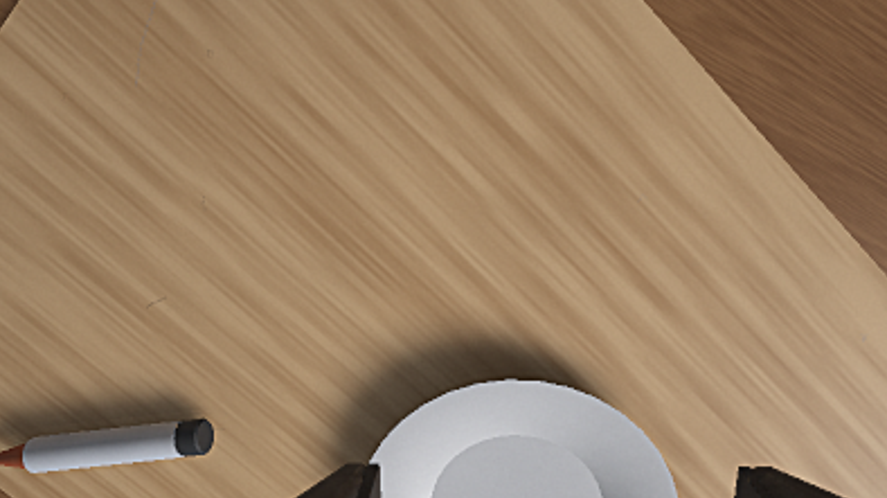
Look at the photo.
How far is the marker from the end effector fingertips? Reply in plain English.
The straight-line distance between the gripper tips and the marker is 9.3 inches.
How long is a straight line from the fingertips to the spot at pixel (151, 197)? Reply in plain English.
The distance from the fingertips to the spot at pixel (151, 197) is 8.5 inches.
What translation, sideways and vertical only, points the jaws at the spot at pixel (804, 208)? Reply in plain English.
In the plane at right angles to the fingers, the tool must move to align with the spot at pixel (804, 208) by 4.4 inches right and 1.2 inches up.
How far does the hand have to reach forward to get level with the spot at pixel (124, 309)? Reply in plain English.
Only counting the approach direction, the spot at pixel (124, 309) is forward of the fingertip plane by 6.1 inches.
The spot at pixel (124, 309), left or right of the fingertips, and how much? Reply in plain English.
With respect to the gripper tips, the lateral displacement of the spot at pixel (124, 309) is 6.6 inches left.
